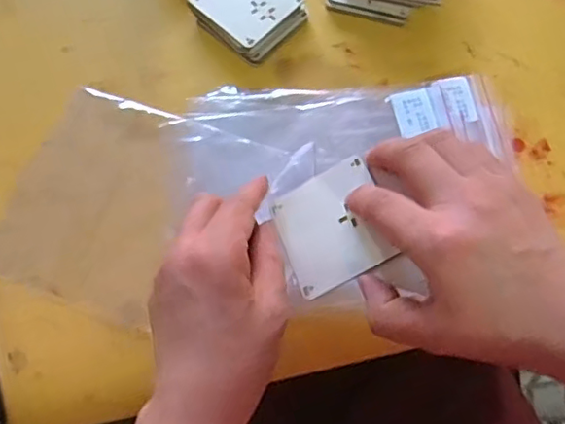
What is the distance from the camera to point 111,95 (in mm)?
469

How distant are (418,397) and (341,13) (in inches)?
14.26

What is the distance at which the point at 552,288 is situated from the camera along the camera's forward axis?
11.94 inches

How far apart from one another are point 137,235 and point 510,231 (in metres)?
0.258

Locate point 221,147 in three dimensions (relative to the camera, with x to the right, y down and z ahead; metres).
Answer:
(-0.048, -0.053, 0.456)

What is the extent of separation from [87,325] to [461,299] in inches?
10.01

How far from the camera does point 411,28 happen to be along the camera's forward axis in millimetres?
506

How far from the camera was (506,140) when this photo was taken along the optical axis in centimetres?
46.3

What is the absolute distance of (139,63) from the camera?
1.586 feet

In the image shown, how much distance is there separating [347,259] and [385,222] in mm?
61

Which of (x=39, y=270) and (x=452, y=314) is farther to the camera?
(x=39, y=270)

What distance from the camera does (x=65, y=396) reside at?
1.336 ft

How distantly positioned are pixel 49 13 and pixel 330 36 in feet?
0.823

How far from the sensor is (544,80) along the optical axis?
1.619ft

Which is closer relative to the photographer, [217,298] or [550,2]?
[217,298]

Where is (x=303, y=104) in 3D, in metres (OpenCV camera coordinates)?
(0.017, -0.090, 0.472)

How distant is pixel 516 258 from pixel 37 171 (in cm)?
34.7

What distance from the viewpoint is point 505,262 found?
0.300 meters

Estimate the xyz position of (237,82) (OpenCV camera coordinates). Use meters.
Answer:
(-0.038, -0.112, 0.486)

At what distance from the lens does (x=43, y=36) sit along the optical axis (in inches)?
19.27

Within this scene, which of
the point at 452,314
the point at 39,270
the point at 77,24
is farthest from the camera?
the point at 77,24

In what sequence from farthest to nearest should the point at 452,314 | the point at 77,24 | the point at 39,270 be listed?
the point at 77,24, the point at 39,270, the point at 452,314

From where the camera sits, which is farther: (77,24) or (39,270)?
(77,24)
